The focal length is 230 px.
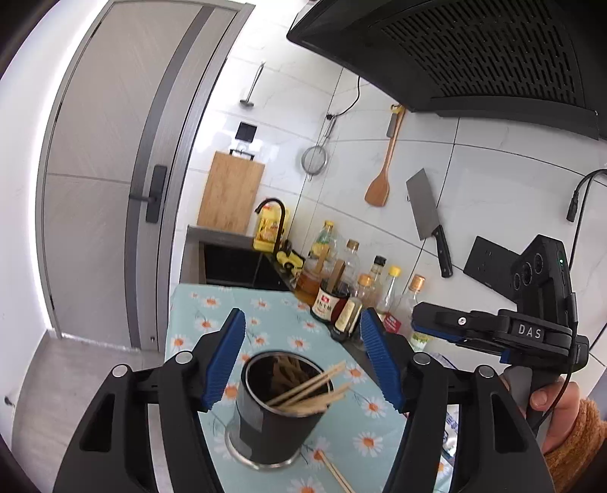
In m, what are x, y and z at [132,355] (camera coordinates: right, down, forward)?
(-1.129, 0.666, 1.123)

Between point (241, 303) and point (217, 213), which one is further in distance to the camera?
point (217, 213)

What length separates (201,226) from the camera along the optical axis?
41.80 inches

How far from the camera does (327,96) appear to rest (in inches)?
41.86

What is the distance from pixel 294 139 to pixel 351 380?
108.7 centimetres

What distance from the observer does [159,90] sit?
74.1cm

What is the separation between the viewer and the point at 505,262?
0.349 meters

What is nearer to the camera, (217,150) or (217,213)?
(217,150)

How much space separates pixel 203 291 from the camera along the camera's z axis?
25.48 inches

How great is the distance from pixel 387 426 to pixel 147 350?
59.56 inches

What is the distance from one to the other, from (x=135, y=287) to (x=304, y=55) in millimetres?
1570

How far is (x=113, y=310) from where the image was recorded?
1.022 metres

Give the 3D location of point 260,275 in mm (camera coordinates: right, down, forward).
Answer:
(-220, 105, 1148)

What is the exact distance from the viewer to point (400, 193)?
2.111ft

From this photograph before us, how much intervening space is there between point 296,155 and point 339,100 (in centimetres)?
37.8

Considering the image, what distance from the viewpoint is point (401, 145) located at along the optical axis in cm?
64.7

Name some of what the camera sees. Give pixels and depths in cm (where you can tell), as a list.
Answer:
- chopstick holder (276, 413): 18.9 cm
- daisy-print cloth (265, 326): 58.9 cm
- orange fuzzy sleeve (580, 443)

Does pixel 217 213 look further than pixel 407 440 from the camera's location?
Yes
